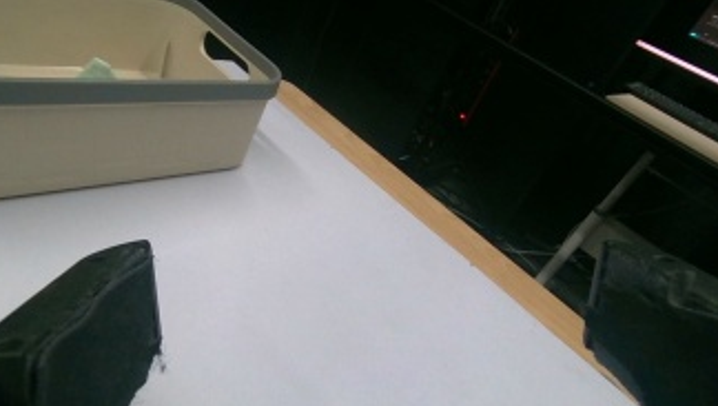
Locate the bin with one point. 65,129
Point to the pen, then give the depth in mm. This photo doesn't show any pen.
